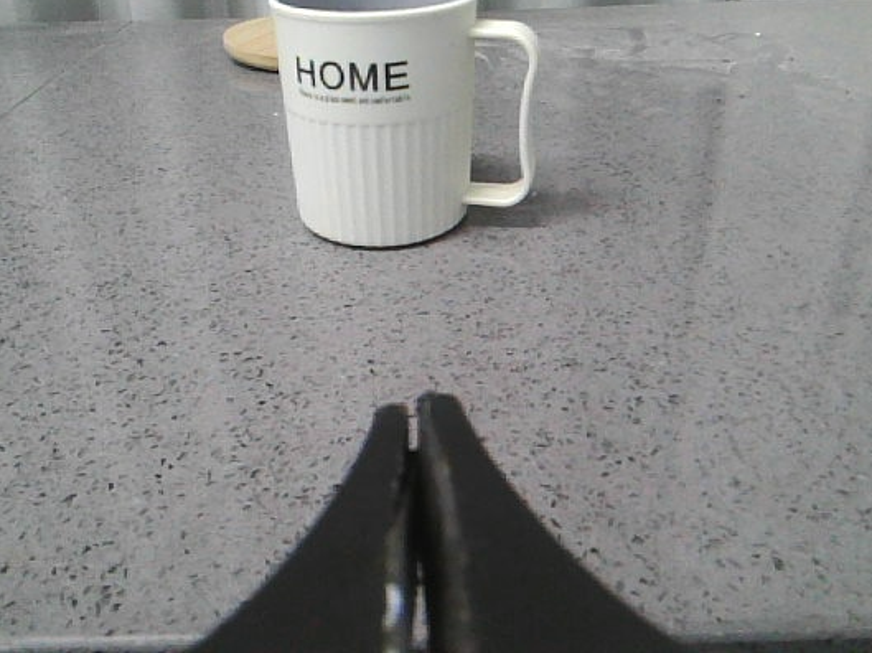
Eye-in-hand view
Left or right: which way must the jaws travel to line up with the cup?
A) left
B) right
A
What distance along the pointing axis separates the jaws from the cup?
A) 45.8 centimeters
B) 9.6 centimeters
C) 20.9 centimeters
C
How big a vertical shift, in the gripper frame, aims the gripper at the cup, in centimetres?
Up: 0.8 centimeters
